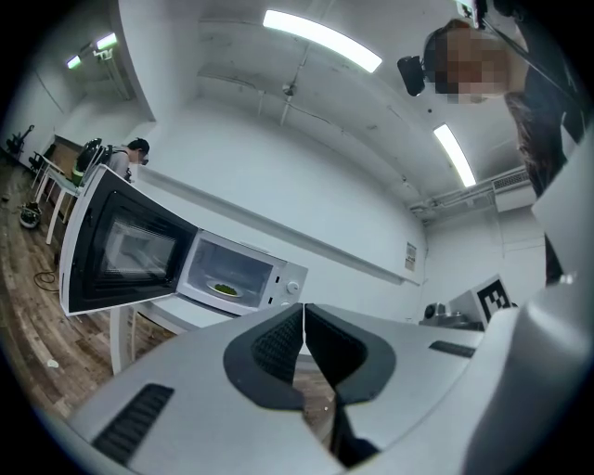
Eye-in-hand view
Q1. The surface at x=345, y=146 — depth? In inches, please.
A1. roughly 81 in

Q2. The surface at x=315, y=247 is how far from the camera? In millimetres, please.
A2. roughly 1926 mm

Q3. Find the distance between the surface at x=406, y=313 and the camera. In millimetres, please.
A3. roughly 2321 mm

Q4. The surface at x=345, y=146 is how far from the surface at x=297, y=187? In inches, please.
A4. roughly 47 in

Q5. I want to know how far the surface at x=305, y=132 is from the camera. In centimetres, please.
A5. roughly 202 cm

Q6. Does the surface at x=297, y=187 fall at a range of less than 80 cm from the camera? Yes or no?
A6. no

